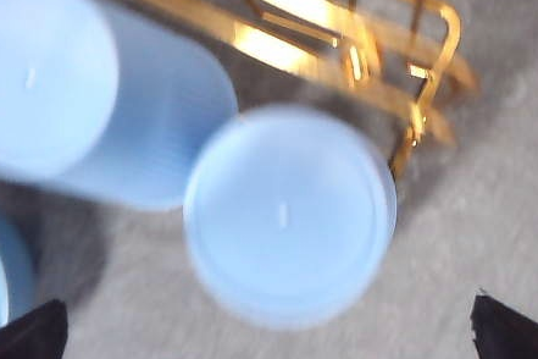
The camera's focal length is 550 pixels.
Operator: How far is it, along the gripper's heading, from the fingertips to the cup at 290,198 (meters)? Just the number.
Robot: 0.033
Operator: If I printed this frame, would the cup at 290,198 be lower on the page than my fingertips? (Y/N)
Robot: N.
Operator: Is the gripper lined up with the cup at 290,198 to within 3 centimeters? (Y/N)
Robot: Y.
